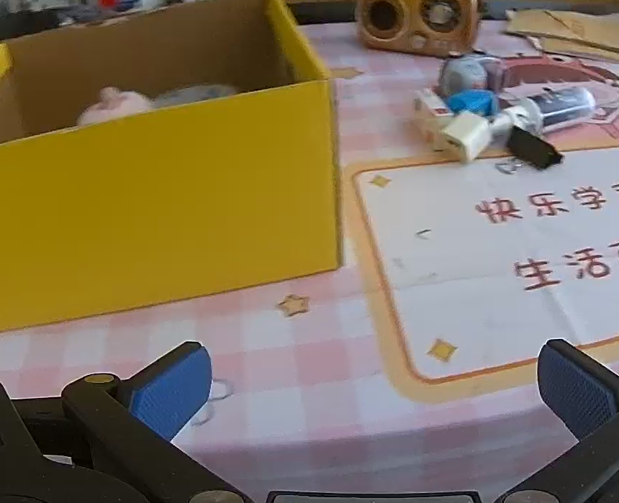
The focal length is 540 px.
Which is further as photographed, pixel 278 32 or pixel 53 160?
pixel 278 32

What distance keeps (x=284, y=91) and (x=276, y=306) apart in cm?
11.8

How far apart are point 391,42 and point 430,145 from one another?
211mm

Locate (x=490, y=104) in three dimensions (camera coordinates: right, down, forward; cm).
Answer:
(14.9, -12.2, 41.7)

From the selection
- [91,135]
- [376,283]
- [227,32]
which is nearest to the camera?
[91,135]

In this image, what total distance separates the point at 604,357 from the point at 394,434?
118 millimetres

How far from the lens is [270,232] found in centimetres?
28.4

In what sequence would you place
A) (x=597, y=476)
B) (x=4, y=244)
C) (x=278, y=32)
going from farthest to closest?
(x=278, y=32), (x=4, y=244), (x=597, y=476)

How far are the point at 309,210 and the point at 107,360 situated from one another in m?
0.136

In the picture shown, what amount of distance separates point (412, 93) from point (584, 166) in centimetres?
18.2

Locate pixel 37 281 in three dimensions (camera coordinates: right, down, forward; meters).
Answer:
(-0.151, 0.018, 0.270)

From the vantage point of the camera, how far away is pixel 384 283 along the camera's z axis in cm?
30.1

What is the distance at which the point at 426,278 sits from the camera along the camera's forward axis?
30.2 centimetres

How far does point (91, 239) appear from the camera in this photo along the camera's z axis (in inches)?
10.12

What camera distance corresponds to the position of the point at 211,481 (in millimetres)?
69

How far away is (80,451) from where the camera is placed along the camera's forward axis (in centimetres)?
9.1

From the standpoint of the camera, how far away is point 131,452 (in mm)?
76

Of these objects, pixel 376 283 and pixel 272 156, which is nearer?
pixel 272 156

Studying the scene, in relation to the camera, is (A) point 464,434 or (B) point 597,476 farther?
(A) point 464,434

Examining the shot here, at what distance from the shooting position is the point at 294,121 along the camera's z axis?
0.244 m

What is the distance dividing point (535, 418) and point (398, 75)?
39.4cm

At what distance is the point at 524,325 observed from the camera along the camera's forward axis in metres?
0.268

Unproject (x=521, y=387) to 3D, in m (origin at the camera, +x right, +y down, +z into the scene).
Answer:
(0.101, 0.067, 0.240)
